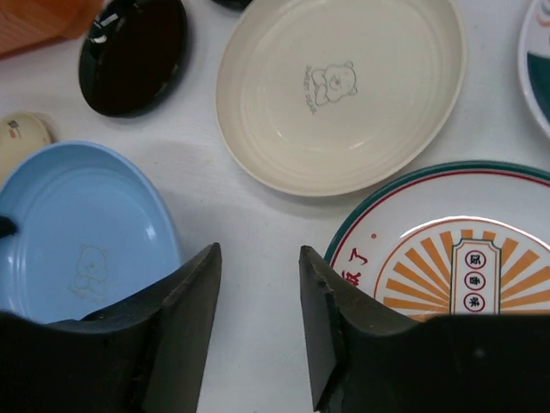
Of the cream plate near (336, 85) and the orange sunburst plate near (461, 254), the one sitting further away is the cream plate.
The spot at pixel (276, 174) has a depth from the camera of 0.292 m.
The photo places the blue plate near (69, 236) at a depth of 0.268 m.
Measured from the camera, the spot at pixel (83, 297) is 0.258 m away.
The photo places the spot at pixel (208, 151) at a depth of 0.334 m.
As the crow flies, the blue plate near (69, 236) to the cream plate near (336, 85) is 0.246 m.
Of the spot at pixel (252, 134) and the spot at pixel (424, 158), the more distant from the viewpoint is the spot at pixel (252, 134).
